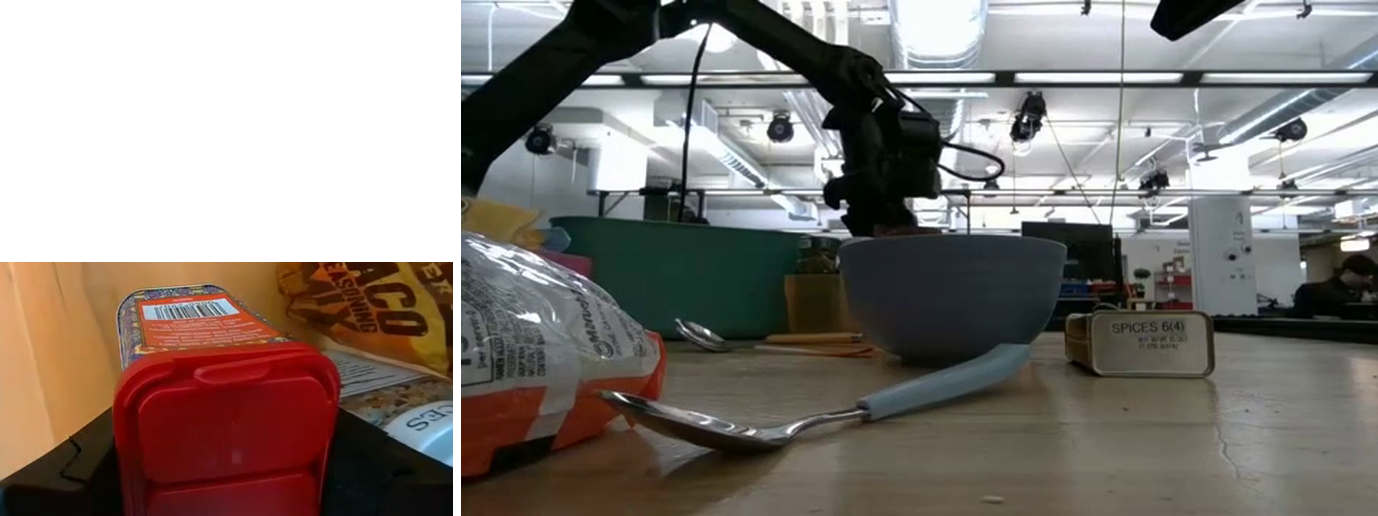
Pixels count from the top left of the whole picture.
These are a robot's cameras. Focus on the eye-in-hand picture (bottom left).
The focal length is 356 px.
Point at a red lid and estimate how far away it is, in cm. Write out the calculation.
Location: (225, 441)
Edges: (115, 440), (331, 440)
Size in the image = 331 − 115 = 216 px
True size ≈ 4.4 cm
Distance = focal length × true size ÷ size in the image = 356 × 4.4 ÷ 216 = 7.3 cm
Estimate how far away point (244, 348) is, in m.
0.069
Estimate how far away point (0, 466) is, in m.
0.178
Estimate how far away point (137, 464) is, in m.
0.069
